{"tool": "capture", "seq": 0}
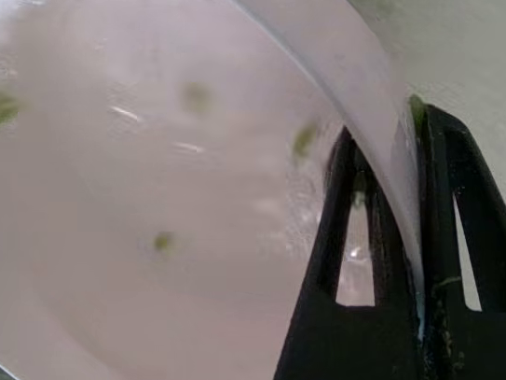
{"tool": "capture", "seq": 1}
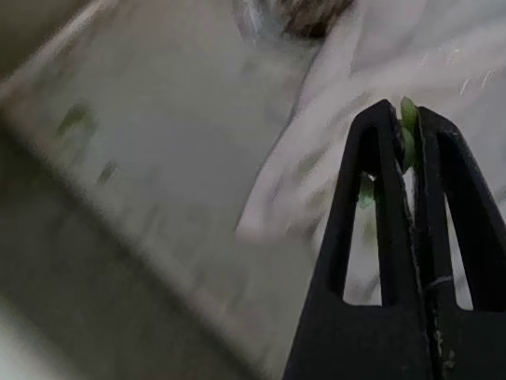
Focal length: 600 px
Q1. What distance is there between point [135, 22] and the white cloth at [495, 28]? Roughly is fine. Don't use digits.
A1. thirty centimetres

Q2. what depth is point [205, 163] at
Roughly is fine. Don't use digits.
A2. fifty-one centimetres

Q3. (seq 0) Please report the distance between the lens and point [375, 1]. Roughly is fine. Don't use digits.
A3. thirty-nine centimetres

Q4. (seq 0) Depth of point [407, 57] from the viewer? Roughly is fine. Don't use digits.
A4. forty centimetres

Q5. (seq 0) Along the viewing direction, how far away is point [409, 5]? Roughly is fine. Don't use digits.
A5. thirty-nine centimetres

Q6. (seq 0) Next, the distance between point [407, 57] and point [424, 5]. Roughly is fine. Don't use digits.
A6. four centimetres

